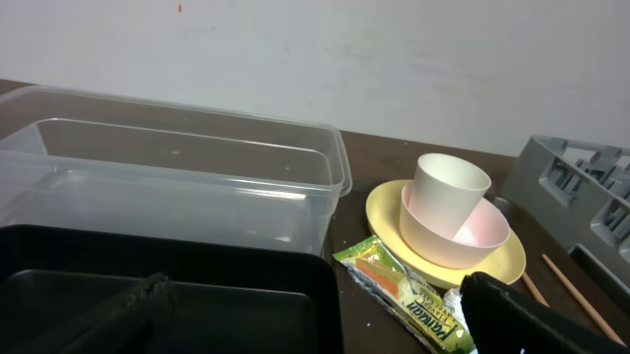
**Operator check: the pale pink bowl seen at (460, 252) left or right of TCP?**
right

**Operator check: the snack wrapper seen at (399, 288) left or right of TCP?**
right

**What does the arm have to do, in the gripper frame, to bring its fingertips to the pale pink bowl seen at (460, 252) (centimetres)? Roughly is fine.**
14 cm right / 13 cm down / 18 cm forward

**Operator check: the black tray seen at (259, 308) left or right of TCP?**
left

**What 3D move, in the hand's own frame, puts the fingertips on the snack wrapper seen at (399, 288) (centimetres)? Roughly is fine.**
8 cm right / 15 cm down / 15 cm forward

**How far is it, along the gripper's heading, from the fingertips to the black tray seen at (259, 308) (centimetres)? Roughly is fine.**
12 cm

